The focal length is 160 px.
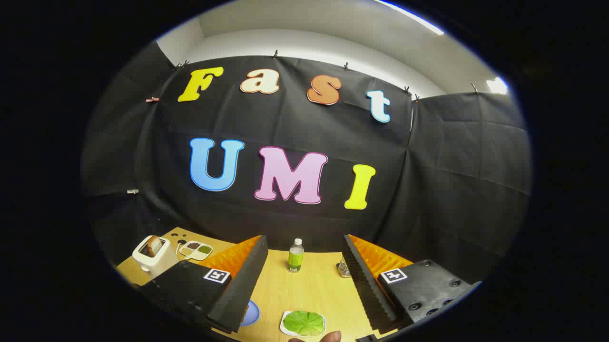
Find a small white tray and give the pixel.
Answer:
(283, 328)

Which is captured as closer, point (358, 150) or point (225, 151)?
point (225, 151)

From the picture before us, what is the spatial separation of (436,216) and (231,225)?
119.0 centimetres

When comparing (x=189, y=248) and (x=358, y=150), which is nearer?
(x=189, y=248)

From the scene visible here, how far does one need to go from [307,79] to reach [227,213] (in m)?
1.01

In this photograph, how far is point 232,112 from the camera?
71.2 cm

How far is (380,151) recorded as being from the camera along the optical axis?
875 millimetres

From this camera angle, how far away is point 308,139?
0.80 meters

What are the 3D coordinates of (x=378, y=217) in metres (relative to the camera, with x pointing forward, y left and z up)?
(0.919, -0.450, -0.303)

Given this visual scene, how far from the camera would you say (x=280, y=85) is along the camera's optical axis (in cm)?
74.0

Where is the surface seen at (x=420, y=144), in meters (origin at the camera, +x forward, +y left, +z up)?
(0.825, -0.745, 0.251)

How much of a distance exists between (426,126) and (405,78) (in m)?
0.59

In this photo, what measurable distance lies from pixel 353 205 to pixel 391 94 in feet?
3.10

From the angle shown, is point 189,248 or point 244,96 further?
point 244,96

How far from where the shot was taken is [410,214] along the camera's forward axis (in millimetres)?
831

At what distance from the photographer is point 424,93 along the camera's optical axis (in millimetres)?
909

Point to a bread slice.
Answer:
(154,245)

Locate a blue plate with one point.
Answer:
(252, 312)

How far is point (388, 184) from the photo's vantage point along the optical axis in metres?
0.91

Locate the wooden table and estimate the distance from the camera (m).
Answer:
(314,289), 0.471 m

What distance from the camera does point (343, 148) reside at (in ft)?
2.73
